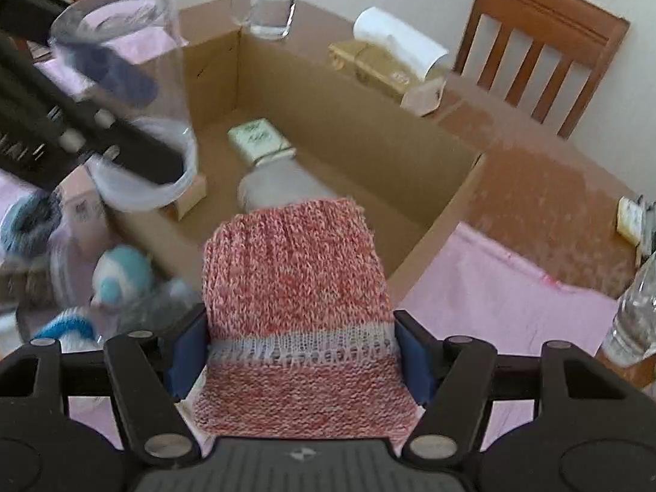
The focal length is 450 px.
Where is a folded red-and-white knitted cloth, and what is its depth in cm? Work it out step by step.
Position in the image: (294, 282)
Endpoints: (207, 314), (394, 324)
Size in pixels = √((394 - 207)² + (324 - 314)²) = 187 px
Real size ≈ 5.1 cm
Distance from the camera = focal length × real size / size in pixels = 450 × 5.1 / 187 = 12.3 cm
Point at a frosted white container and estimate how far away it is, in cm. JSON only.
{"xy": [282, 185], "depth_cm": 38.4}
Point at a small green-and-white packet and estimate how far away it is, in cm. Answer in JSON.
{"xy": [258, 137], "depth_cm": 45.2}
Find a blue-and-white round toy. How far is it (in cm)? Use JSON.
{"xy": [119, 276], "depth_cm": 30.1}
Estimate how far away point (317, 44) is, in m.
0.67
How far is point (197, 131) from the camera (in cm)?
48.1
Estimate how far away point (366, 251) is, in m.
0.13
